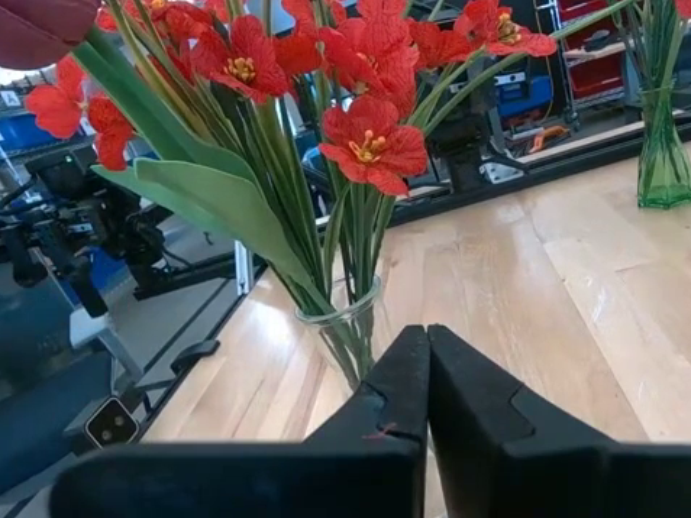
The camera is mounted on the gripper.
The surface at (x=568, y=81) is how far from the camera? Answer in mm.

It's roughly 3353 mm from the lens.

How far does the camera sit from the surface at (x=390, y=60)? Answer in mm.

Approximately 171 mm.

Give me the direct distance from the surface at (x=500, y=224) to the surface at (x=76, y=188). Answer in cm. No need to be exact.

They're about 67 cm apart.

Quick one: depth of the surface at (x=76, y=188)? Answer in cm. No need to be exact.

Approximately 79 cm.

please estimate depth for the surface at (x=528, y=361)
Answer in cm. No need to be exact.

35 cm, roughly.

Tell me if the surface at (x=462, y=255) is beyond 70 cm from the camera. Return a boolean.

false

